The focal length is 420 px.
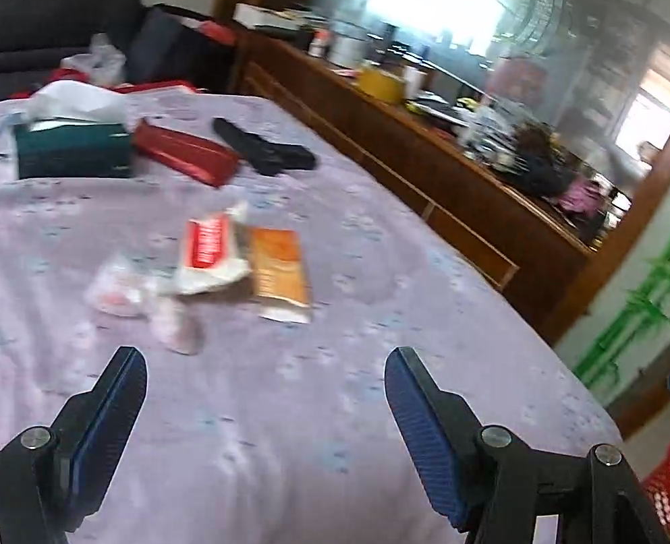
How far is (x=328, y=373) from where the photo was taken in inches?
13.97

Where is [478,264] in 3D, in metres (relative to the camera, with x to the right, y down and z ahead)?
(0.283, -0.011, 0.786)

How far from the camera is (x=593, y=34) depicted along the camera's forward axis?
2.038 feet

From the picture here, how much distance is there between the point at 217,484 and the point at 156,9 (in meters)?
1.371

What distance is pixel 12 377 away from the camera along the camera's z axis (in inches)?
8.79

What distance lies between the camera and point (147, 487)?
0.219m

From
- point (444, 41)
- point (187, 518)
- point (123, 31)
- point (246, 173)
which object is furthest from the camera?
point (123, 31)

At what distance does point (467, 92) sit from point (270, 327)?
0.776 meters

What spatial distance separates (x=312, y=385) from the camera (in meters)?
0.338

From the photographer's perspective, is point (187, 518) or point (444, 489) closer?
point (444, 489)

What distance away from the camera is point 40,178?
350 mm

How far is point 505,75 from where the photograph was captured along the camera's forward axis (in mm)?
793

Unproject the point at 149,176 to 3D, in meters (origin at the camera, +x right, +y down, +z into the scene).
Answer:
(-0.228, -0.118, 0.467)

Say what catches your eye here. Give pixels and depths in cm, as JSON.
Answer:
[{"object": "red-and-white wrapper", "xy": [210, 249], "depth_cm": 36.8}, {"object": "wooden sideboard", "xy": [438, 174], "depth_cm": 78.4}, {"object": "red case", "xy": [185, 152], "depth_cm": 51.3}, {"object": "lilac tablecloth", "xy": [270, 470], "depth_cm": 26.6}, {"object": "teal tissue box", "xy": [72, 147], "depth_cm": 37.3}, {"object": "orange packet", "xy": [281, 272], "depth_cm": 39.4}]

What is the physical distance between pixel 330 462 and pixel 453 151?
629 millimetres

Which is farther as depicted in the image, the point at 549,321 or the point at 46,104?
the point at 549,321

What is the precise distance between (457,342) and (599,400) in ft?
1.982

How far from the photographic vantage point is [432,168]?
2.589 ft
